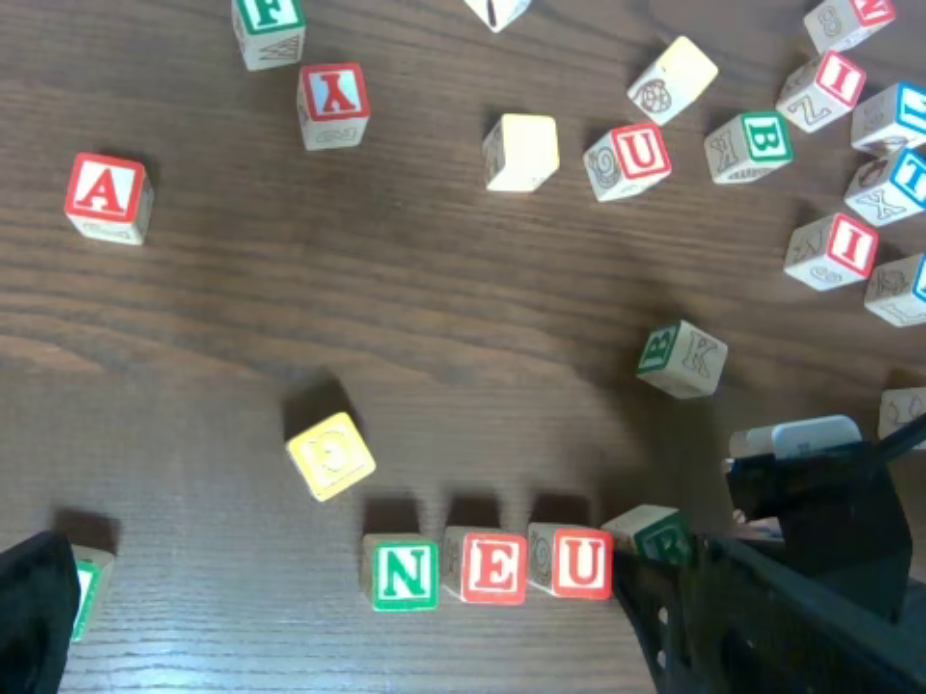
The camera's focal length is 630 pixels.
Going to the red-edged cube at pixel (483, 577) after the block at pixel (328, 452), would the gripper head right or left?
Right.
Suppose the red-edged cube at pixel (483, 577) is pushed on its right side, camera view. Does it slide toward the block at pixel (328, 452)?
Yes.
